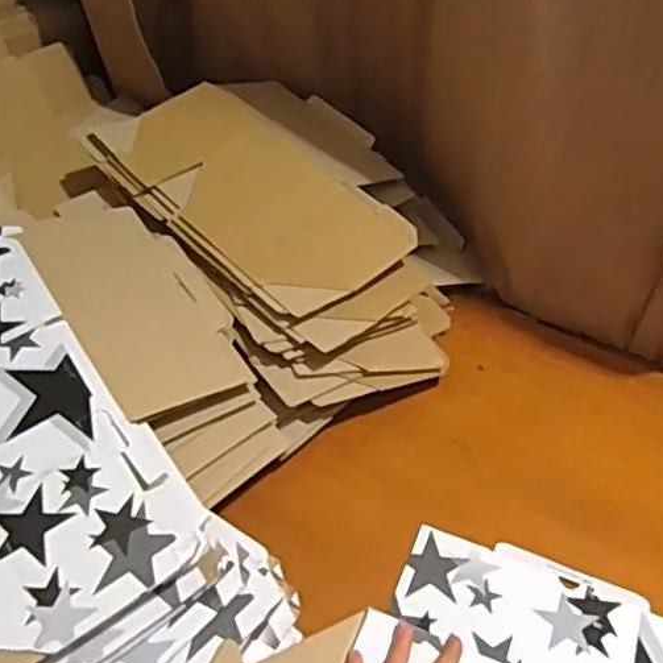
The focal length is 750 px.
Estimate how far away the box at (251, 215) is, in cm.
88.1
